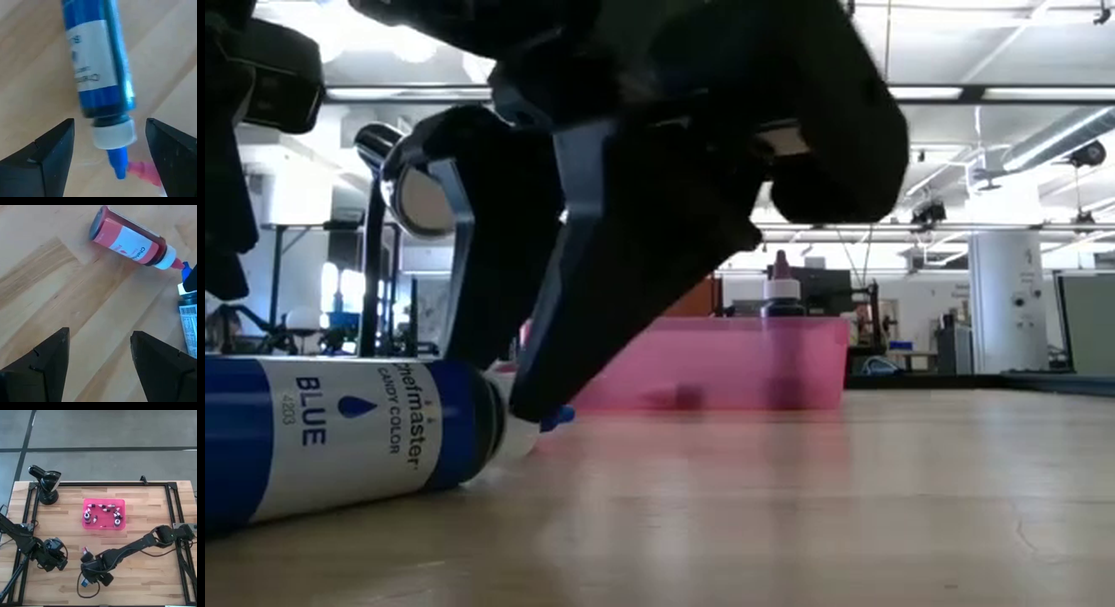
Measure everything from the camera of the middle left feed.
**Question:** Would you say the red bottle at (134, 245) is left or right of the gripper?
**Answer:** Right

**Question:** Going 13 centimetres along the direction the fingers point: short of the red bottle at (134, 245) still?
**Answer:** No

